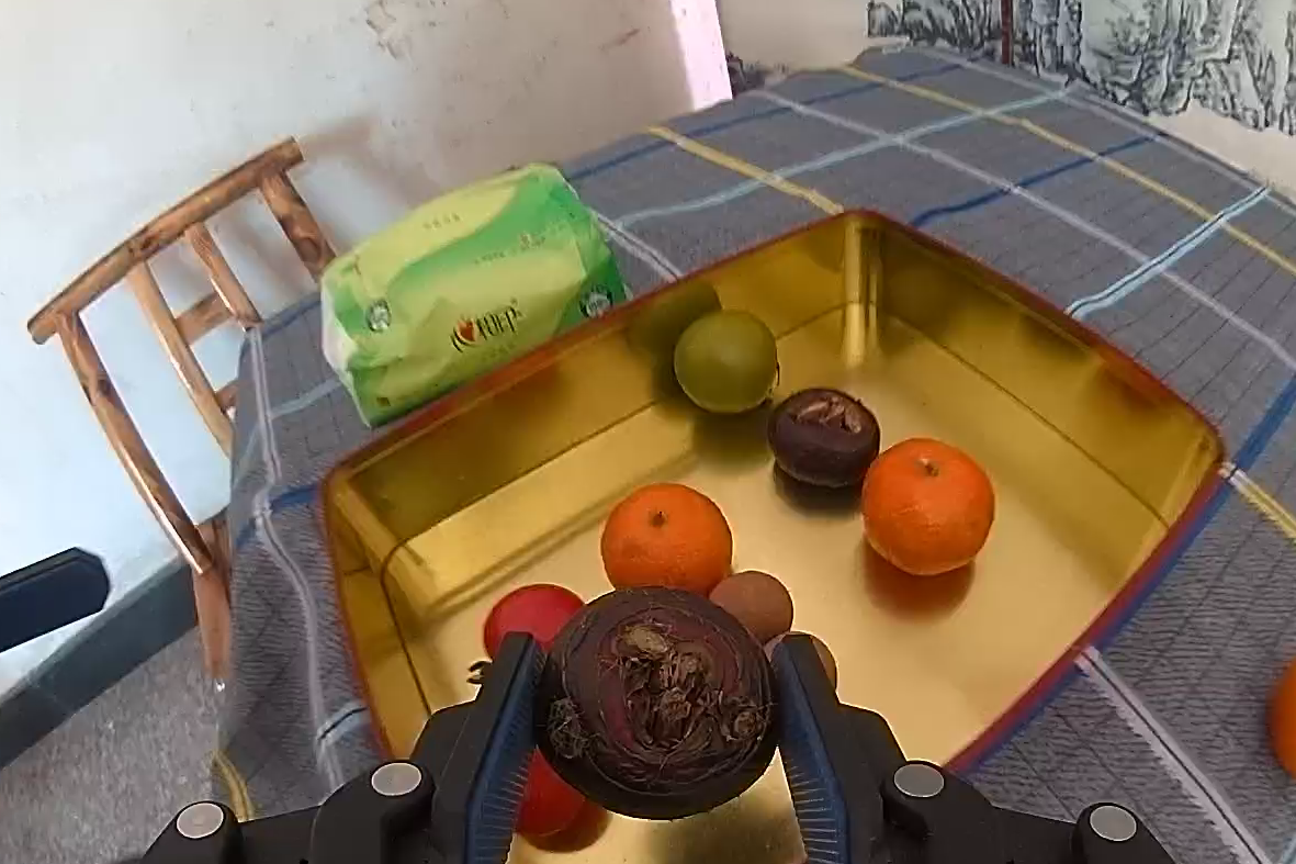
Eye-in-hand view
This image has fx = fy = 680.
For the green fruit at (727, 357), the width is 3.7 cm.
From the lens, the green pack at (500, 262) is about 27.7 cm away.
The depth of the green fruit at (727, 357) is 23.4 cm.
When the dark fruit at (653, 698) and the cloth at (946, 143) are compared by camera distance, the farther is the cloth.
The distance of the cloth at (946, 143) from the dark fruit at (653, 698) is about 44.3 cm.
